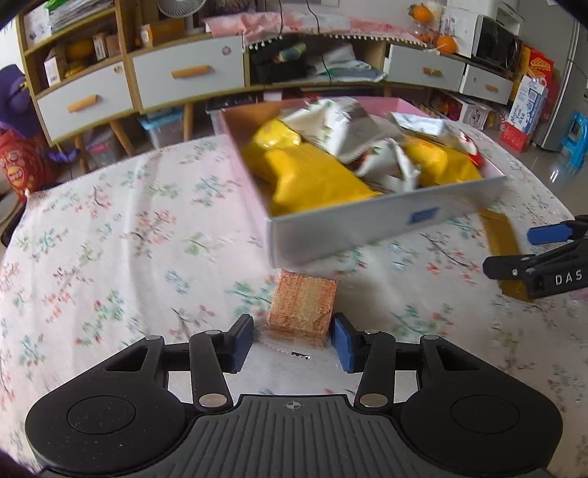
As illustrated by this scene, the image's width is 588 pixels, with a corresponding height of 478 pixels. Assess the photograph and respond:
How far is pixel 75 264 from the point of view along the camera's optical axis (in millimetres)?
186

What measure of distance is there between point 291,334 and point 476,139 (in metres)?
0.457

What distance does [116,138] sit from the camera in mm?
792

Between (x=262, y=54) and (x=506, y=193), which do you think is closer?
(x=506, y=193)

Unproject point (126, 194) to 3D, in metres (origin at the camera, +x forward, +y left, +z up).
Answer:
(0.242, 0.174, 0.062)

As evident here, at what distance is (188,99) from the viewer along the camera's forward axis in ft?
2.500

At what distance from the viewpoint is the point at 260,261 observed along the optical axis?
0.639 feet

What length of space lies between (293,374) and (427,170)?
0.196 metres

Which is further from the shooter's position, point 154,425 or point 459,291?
point 459,291

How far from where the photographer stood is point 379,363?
0.078 metres

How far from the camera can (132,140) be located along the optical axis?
851 millimetres

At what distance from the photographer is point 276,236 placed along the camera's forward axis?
0.160 metres

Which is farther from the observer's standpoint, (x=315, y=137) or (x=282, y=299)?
(x=315, y=137)

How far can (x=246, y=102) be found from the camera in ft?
2.845

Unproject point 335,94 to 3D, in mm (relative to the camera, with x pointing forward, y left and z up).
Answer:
(923, -157, 619)

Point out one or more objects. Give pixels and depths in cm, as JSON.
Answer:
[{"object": "white box", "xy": [367, 228], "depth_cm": 18.6}, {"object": "orange wafer pack", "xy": [303, 307], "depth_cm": 14.1}, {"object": "floral tablecloth", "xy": [110, 239], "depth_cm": 20.5}]

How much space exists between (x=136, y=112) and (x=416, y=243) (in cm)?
94.9

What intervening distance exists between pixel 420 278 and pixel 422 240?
40 millimetres
